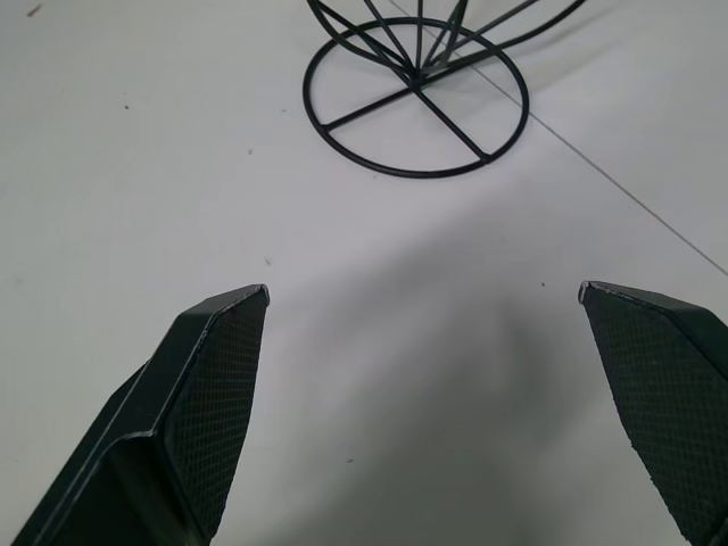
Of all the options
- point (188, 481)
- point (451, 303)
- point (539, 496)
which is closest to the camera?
point (188, 481)

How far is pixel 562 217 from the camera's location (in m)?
0.20

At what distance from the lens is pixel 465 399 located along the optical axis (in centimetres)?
16.3

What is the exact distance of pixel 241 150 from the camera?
224 mm

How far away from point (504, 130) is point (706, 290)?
11.7cm

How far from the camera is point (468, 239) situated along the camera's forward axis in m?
0.20

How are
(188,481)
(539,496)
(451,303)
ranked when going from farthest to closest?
(451,303)
(539,496)
(188,481)

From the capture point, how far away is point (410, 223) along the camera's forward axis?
202mm

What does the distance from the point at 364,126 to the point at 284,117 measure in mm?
42

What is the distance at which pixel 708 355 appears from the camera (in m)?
0.07

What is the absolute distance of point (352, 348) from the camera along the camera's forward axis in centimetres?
17.2

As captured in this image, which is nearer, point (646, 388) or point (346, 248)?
point (646, 388)

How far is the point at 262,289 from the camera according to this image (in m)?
0.10

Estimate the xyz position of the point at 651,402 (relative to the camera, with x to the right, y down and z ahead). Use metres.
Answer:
(0.052, 0.023, 0.079)

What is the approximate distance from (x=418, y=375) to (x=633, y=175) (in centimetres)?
15.2

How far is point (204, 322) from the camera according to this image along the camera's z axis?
0.242ft

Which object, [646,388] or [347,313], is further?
[347,313]

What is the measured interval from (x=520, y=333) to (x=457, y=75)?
0.15m

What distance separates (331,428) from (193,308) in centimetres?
9.3

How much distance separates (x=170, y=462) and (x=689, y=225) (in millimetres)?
236

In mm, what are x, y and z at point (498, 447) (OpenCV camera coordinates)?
(49, 61, 155)

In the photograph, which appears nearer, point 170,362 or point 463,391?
point 170,362

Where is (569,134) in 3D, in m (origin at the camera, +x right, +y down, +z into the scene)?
(0.109, -0.071, 0.229)
